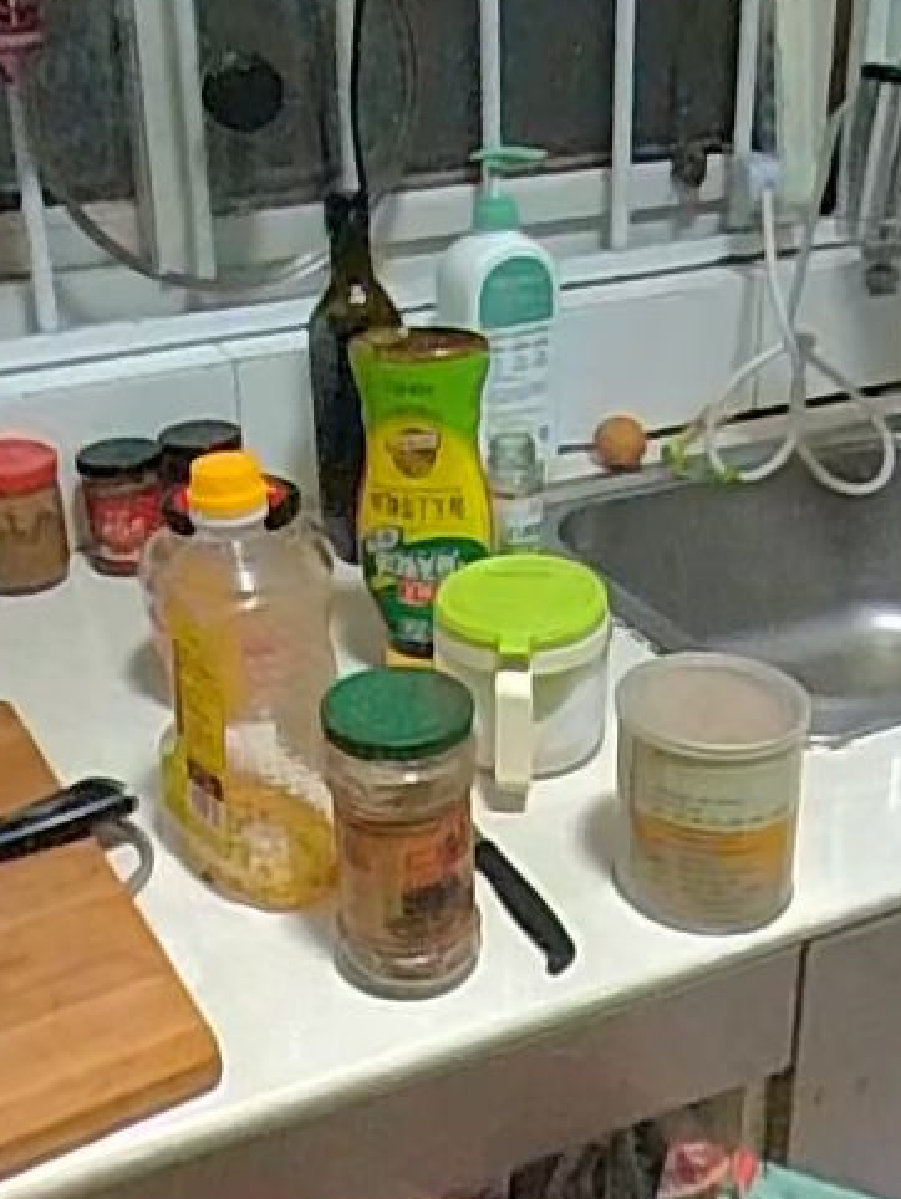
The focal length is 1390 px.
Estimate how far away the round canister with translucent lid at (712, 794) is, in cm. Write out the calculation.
Endpoints: (710, 652), (710, 936)
Real size ≈ 13.5 cm
Size in the image = 936 − 652 = 284 px
Distance = focal length × real size / size in the image = 1390 × 13.5 / 284 = 66.1 cm
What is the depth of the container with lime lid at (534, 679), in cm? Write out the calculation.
Endpoints: (521, 551), (521, 805)
Real size ≈ 14.1 cm
Size in the image = 805 − 551 = 254 px
Distance = focal length × real size / size in the image = 1390 × 14.1 / 254 = 77.2 cm
